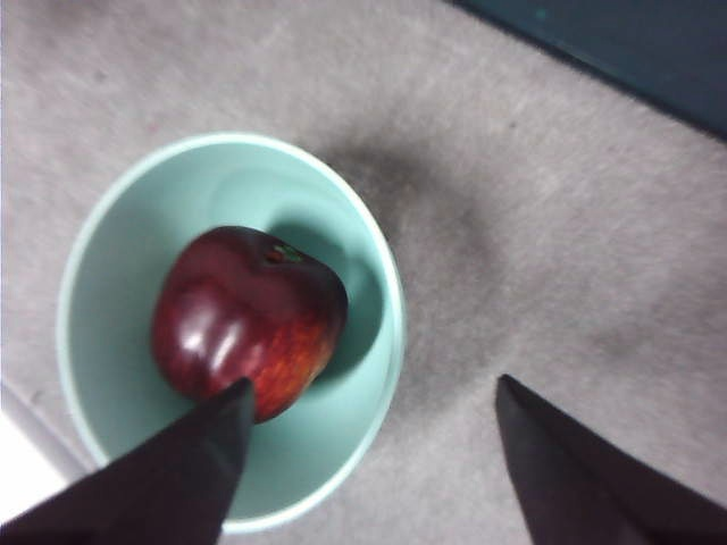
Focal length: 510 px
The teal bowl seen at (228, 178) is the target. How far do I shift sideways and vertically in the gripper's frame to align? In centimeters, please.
left: 5.1 / up: 3.7

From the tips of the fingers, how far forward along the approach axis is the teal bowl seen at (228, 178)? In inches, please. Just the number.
3.0

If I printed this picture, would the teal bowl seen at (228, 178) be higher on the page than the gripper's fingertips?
yes

